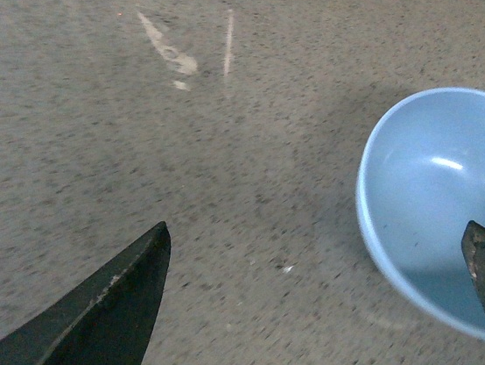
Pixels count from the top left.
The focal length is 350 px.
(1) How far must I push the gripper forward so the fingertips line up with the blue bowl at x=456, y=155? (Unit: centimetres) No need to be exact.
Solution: 12 centimetres
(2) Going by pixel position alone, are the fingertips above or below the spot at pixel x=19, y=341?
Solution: above
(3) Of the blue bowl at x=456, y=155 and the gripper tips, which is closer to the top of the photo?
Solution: the blue bowl at x=456, y=155
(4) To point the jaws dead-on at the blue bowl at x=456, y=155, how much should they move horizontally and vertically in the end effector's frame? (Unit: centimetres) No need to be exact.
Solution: 11 centimetres right, 4 centimetres down
